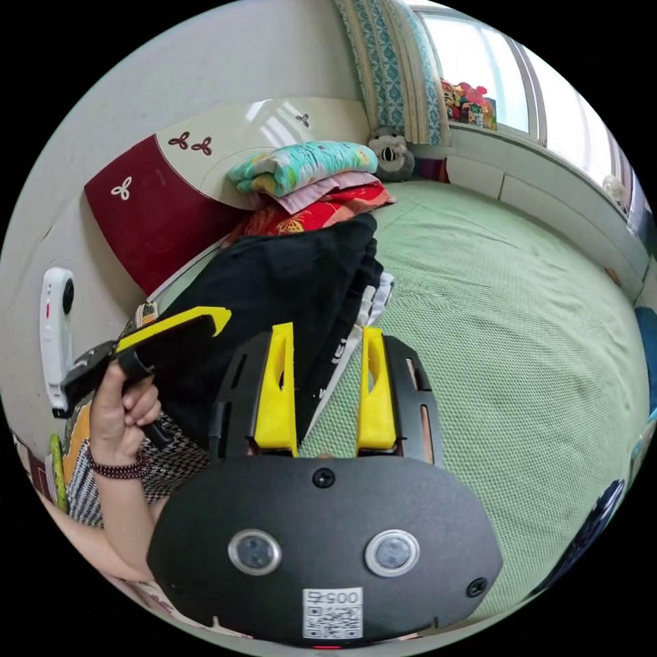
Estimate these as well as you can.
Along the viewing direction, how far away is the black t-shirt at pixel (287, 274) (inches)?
~11 in.
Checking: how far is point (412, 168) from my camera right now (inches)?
~38 in.
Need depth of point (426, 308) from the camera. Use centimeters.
~40 cm.
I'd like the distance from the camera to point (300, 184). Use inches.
~21 in.
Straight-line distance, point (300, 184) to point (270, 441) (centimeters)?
~74 cm.
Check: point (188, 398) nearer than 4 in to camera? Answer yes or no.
No.
